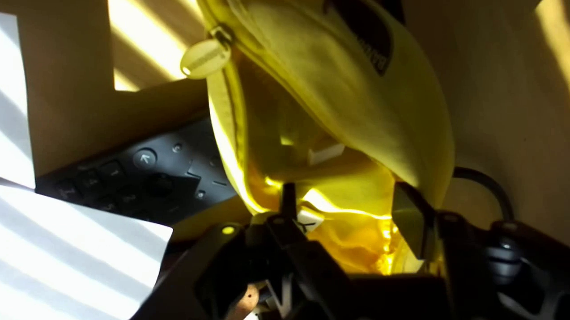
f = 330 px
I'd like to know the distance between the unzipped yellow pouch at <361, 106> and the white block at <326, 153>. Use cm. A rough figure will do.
Roughly 4 centimeters.

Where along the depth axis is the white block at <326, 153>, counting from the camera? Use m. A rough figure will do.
Around 0.17 meters.

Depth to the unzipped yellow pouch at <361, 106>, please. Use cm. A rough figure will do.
About 13 centimeters from the camera.

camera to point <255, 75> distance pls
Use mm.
It's about 146 millimeters away.

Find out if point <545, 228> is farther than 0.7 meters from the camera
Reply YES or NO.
NO.

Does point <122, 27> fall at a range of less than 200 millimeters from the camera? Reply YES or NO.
YES.

